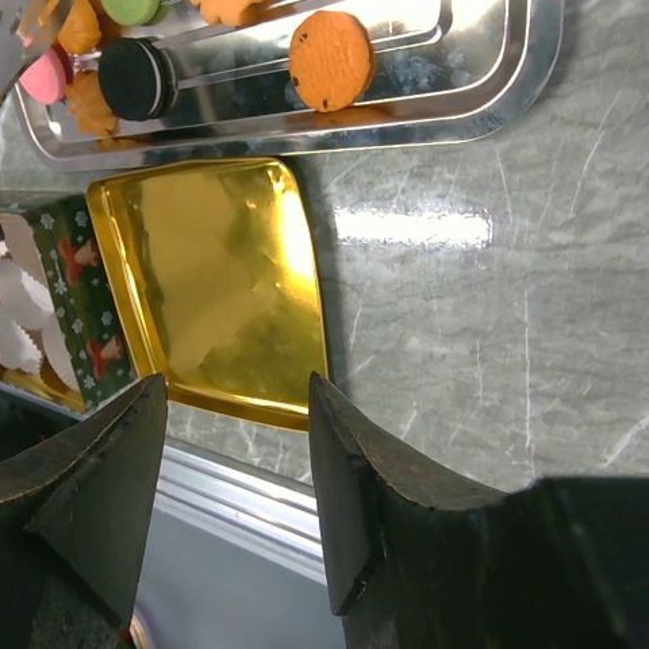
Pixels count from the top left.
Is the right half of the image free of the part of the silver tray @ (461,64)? no
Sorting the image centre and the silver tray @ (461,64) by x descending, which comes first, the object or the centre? the object
